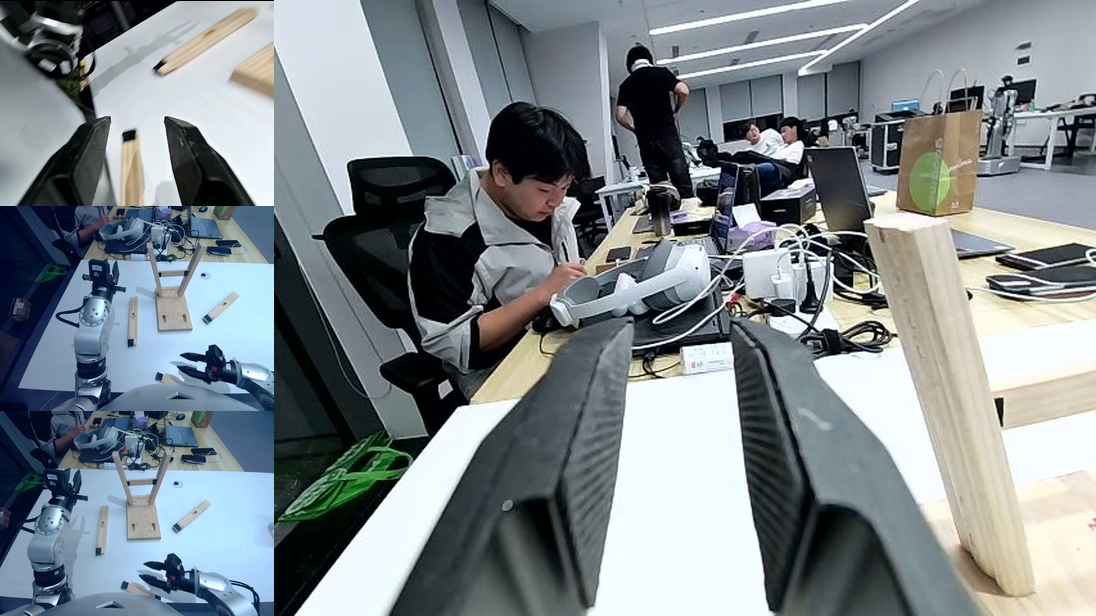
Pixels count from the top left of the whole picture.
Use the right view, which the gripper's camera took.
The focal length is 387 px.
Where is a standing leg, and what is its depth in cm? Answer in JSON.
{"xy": [949, 397], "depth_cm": 18.1}
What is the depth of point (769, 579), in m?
0.066
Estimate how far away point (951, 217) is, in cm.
110.8
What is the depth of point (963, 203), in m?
1.124
